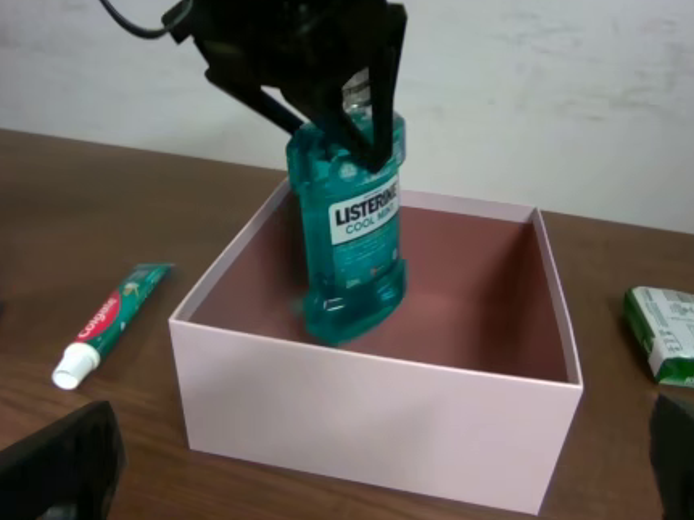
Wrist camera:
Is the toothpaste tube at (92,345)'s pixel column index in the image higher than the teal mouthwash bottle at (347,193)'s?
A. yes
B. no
B.
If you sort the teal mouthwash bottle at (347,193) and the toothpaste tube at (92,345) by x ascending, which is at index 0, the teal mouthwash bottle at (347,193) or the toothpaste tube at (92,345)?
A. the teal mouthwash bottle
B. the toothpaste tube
B.
